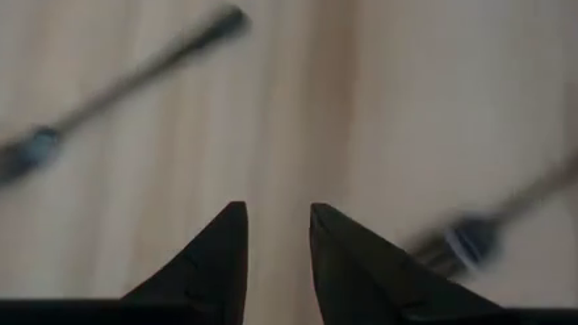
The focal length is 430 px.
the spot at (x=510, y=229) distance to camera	228 mm
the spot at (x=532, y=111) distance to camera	239 mm
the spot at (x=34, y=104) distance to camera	260 mm
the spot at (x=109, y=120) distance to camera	254 mm
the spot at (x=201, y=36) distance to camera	260 mm
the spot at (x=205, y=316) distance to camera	46 mm
